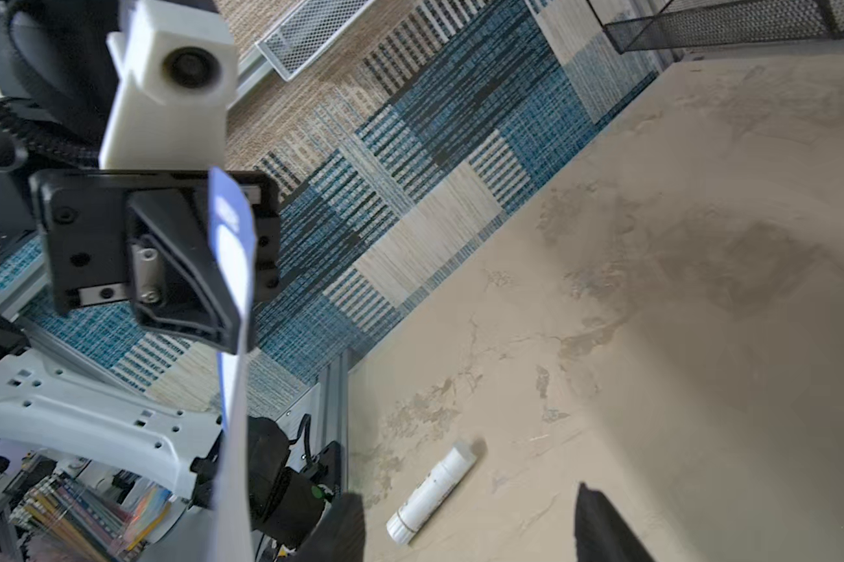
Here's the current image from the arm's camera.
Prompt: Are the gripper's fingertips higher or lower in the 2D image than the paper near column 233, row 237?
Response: In the 2D image, the gripper's fingertips appear lower than the paper near column 233, row 237.

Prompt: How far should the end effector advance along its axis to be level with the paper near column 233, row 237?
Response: 4.1 in from the fingertips.

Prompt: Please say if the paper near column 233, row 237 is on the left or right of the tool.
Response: I'd say left.

